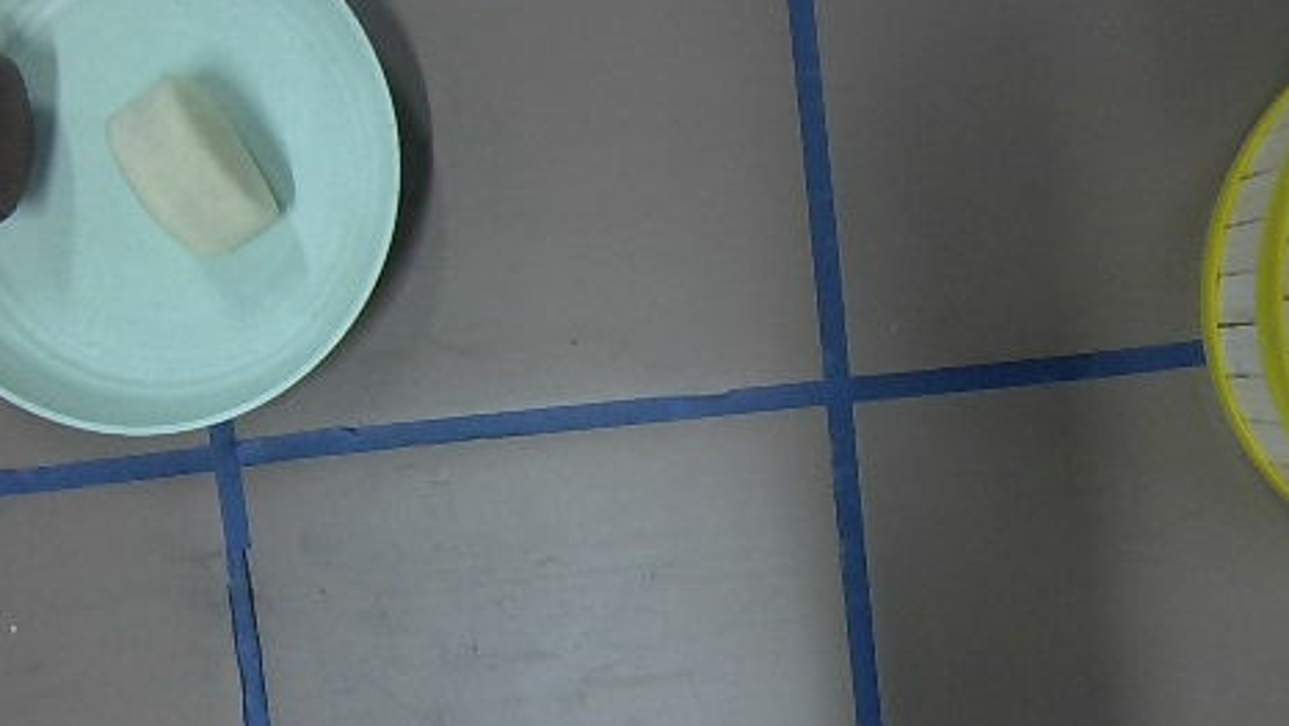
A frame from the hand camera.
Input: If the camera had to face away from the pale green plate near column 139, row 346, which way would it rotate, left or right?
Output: right
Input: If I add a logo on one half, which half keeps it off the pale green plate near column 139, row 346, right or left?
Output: right
